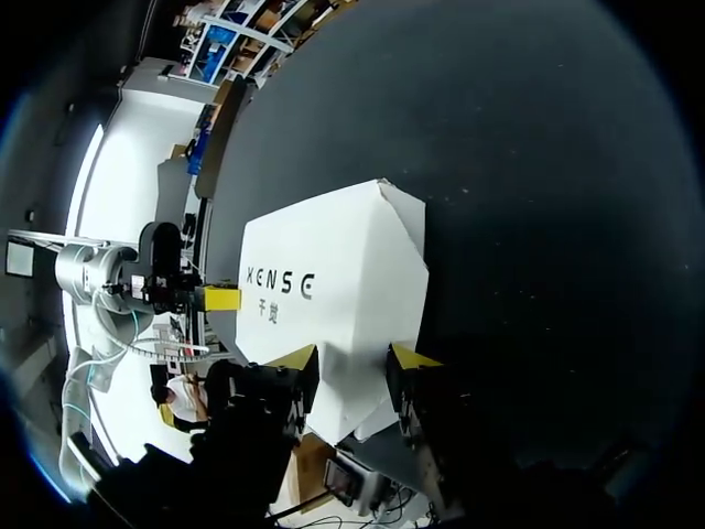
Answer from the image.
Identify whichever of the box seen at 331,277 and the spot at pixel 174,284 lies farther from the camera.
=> The spot at pixel 174,284
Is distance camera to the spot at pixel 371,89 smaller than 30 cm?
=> Yes
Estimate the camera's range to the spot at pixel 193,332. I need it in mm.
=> Around 1049 mm
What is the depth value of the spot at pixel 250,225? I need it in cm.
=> Around 23.3 cm
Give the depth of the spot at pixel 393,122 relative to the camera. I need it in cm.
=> Around 15.2 cm
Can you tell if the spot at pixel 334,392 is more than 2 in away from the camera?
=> Yes
